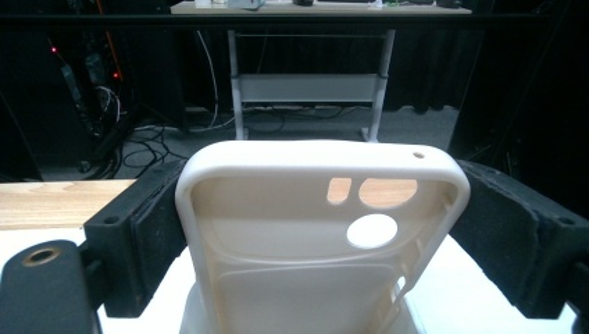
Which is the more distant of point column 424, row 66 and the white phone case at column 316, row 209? point column 424, row 66
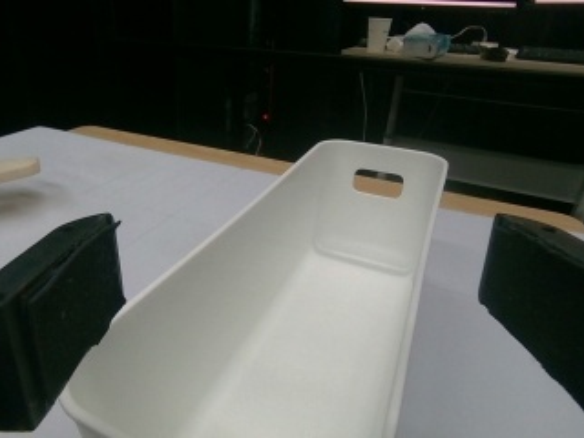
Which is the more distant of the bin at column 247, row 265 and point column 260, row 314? point column 260, row 314
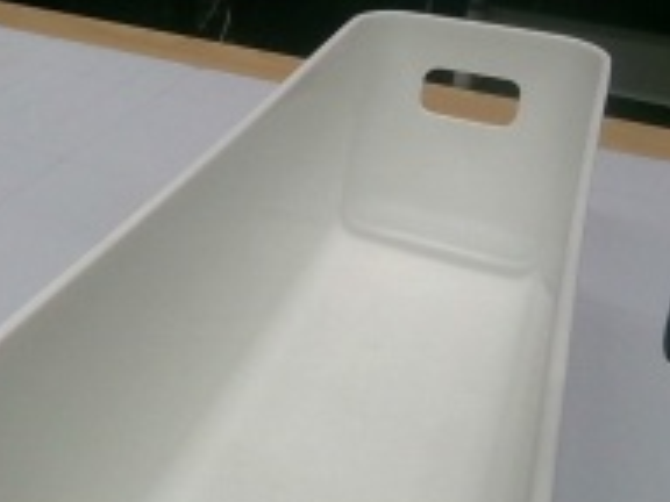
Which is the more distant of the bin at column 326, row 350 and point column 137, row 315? the bin at column 326, row 350
